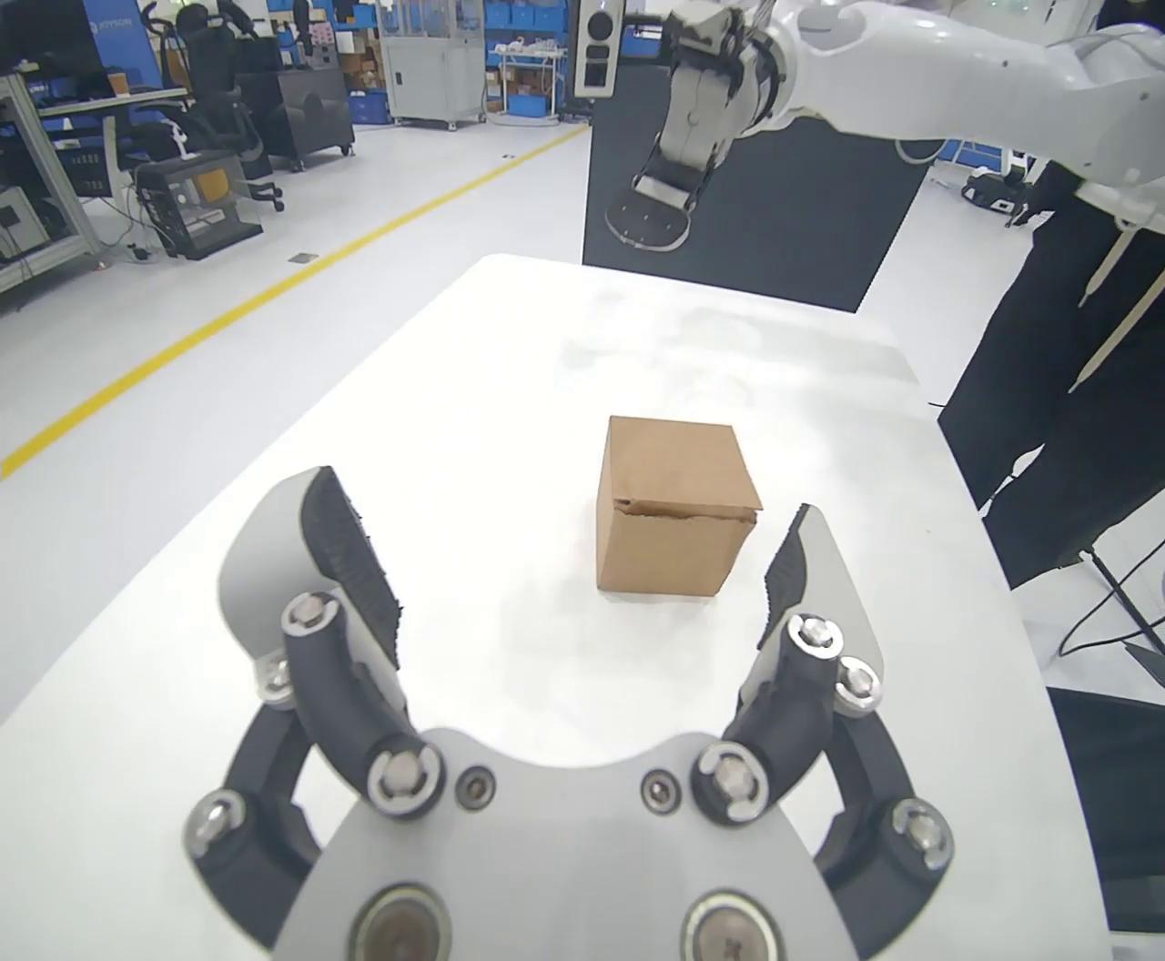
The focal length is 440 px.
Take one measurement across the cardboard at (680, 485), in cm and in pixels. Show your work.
Actual size ≈ 11.2 cm
Edges: (672, 594), (685, 422)
Size in the image = √((685 − 672)² + (594 − 422)²) = 172 px
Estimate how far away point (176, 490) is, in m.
1.156
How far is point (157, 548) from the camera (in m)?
1.043
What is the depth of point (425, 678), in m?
0.247
